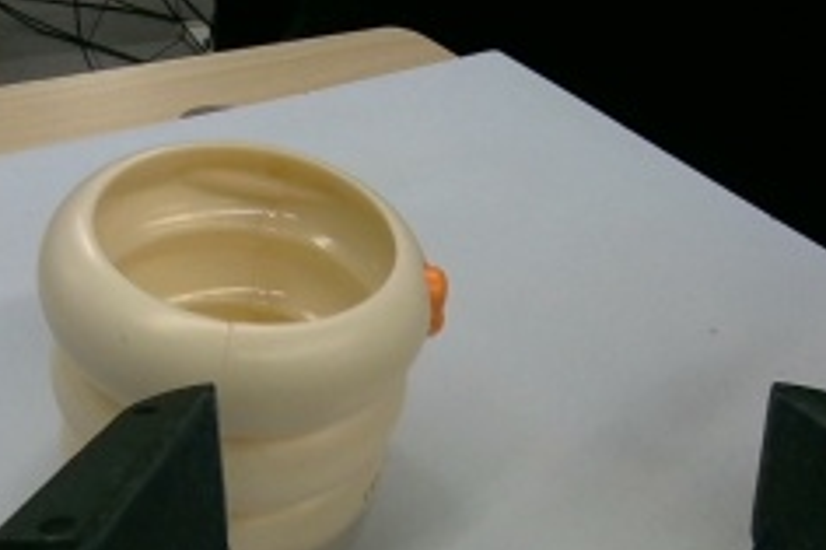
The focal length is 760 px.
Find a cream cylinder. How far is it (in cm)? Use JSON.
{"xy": [236, 275], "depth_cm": 24.9}
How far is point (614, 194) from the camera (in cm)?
48.6
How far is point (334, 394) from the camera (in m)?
0.184
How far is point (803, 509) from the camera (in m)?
0.087
